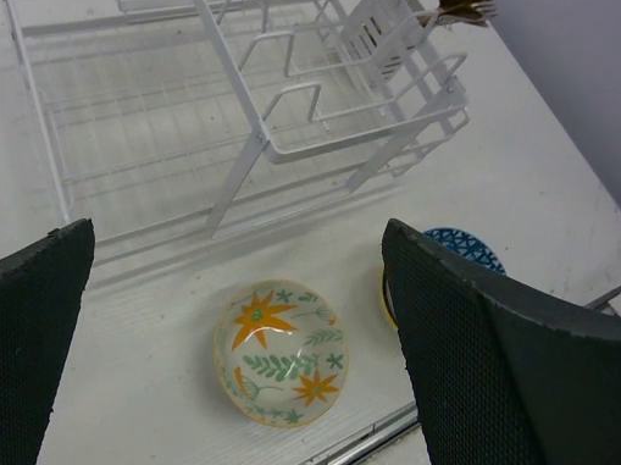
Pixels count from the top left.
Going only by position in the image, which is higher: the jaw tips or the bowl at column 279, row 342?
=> the jaw tips
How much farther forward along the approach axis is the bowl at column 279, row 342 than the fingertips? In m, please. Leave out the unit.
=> 0.11
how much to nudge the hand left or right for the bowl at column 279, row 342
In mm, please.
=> right by 29
